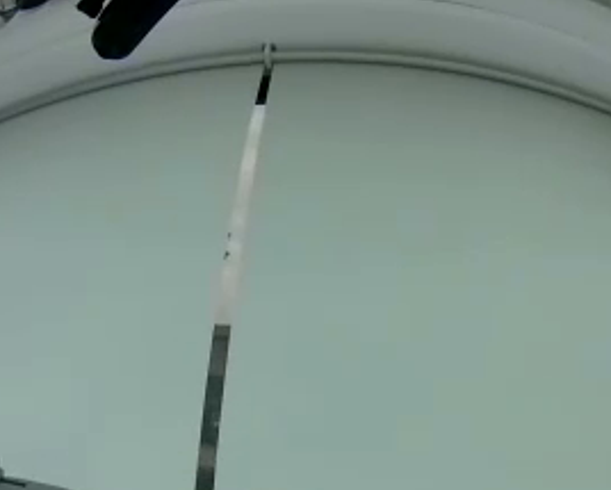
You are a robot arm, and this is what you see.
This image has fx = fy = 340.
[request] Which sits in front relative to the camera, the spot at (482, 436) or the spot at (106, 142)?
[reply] Checking the spot at (482, 436) against the spot at (106, 142), the one with less depth is the spot at (482, 436).
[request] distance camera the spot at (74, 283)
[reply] From where the picture was taken, the spot at (74, 283) is about 36.7 inches away.
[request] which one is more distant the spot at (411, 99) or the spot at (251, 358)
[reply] Comparing the spot at (251, 358) and the spot at (411, 99), the more distant object is the spot at (411, 99).
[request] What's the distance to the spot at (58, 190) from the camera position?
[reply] Looking through the camera, the spot at (58, 190) is about 45.0 inches away.
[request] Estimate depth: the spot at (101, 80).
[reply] The photo places the spot at (101, 80) at a depth of 56.1 inches.
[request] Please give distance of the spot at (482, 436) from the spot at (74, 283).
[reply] A straight line from the spot at (482, 436) to the spot at (74, 283) would be 47.3 inches long.
